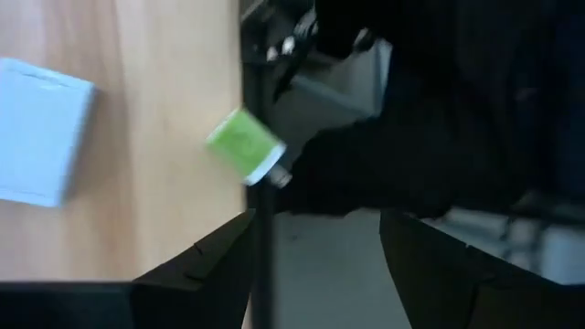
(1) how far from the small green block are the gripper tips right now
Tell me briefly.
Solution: 6.8 cm in a straight line.
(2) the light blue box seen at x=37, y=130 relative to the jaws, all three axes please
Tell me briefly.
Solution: Approximately 12.4 cm left, 2.7 cm up and 3.0 cm forward.
